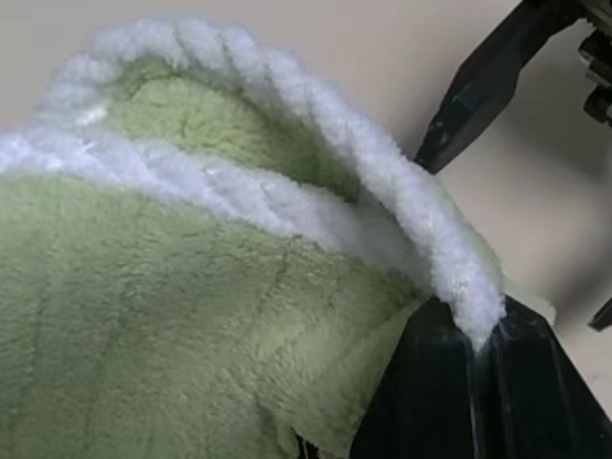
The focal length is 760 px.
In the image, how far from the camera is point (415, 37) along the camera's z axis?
32.5cm

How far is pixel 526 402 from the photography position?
3.31 inches

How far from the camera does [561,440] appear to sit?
0.078 m

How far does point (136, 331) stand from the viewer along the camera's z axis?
0.126 meters

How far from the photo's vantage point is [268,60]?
0.392 ft

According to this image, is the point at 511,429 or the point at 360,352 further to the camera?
the point at 360,352

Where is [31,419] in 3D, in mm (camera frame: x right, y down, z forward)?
(-43, 30, 124)

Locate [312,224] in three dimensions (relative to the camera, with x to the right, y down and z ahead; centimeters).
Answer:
(0.1, -0.1, 12.0)

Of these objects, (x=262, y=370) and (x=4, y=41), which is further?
(x=4, y=41)

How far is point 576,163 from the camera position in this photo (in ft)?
0.974

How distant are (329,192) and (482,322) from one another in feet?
0.115

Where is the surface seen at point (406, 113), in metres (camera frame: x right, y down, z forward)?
(0.041, -0.046, 0.302)

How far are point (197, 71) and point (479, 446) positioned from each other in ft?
0.248

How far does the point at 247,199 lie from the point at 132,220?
1.8cm

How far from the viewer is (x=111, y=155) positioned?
0.406 ft

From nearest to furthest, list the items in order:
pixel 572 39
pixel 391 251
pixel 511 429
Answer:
pixel 511 429
pixel 391 251
pixel 572 39

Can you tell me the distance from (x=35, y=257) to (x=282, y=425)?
0.155 feet

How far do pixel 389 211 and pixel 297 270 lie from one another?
0.070ft

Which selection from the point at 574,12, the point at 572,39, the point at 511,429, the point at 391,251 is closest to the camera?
the point at 511,429

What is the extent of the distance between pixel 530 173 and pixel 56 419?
218mm

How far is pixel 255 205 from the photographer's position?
122 millimetres

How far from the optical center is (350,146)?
0.111 meters

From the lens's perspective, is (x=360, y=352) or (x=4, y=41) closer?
(x=360, y=352)
